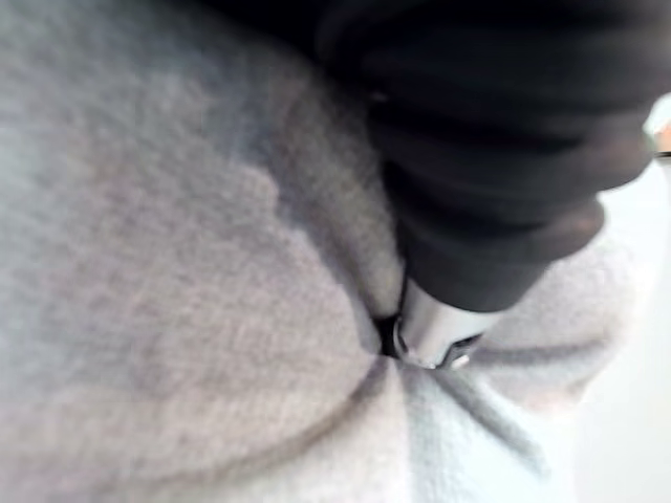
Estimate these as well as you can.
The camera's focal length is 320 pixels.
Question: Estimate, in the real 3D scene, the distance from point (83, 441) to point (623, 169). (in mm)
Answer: 146 millimetres.

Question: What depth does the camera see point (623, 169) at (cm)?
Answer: 6.8 centimetres.

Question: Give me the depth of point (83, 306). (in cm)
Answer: 7.1 centimetres.

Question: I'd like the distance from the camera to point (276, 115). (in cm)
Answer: 8.4 centimetres.

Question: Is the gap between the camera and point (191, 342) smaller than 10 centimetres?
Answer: Yes.

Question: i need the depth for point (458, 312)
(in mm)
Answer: 83 millimetres.

